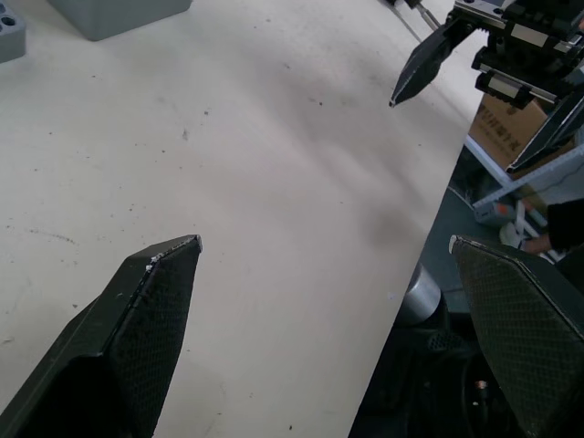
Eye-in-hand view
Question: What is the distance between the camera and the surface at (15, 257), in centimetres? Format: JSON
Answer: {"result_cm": 12.5}

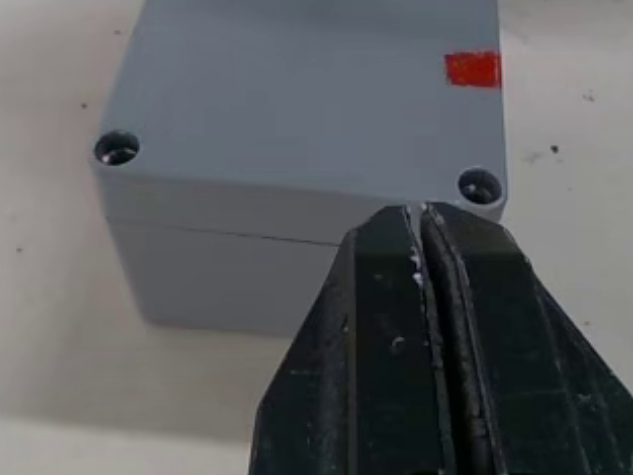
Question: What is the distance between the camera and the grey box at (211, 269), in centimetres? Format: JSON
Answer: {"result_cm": 15.4}

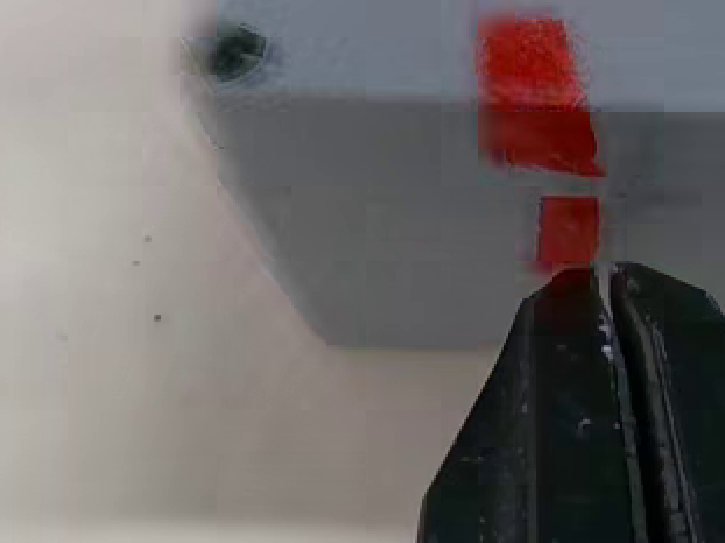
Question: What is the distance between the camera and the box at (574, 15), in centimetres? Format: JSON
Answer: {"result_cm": 8.0}

